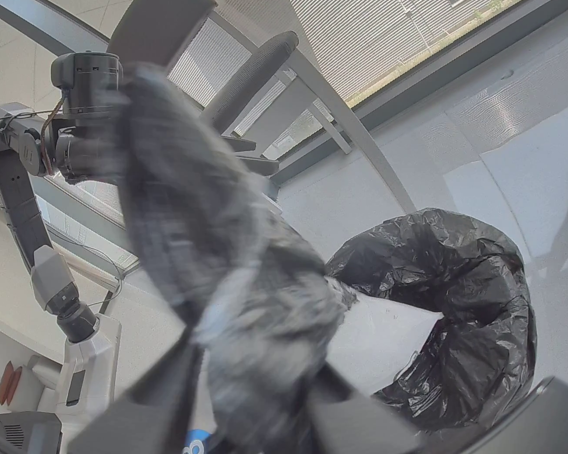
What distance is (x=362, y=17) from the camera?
0.507 metres

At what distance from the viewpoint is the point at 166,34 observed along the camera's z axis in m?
0.402

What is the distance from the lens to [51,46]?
348 mm

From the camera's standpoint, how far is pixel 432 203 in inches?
18.47

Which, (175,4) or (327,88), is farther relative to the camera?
(175,4)

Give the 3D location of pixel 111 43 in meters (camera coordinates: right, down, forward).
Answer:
(-0.446, -0.503, 0.376)

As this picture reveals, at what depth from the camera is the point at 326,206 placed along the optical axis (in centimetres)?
71.0

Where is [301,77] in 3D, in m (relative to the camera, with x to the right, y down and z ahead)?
(0.030, -0.194, 0.263)

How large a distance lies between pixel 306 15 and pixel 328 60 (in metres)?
0.162

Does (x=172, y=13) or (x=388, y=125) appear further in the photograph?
(x=388, y=125)

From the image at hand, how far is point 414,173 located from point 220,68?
66.2cm

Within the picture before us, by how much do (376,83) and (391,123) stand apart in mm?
157

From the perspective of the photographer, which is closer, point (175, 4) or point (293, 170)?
point (175, 4)

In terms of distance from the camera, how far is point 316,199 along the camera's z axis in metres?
0.761

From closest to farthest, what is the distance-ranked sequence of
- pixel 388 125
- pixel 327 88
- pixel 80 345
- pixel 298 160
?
pixel 327 88
pixel 80 345
pixel 388 125
pixel 298 160

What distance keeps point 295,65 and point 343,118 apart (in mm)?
103

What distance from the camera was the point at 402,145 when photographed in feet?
1.973

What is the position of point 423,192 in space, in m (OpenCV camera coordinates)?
(0.328, -0.072, 0.495)

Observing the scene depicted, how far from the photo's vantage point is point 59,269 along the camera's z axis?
298 millimetres

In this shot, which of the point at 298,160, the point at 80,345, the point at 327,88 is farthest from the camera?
the point at 298,160

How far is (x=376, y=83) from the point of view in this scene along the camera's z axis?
0.668m

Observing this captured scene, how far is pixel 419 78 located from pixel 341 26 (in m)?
0.280

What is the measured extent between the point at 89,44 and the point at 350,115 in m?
0.901
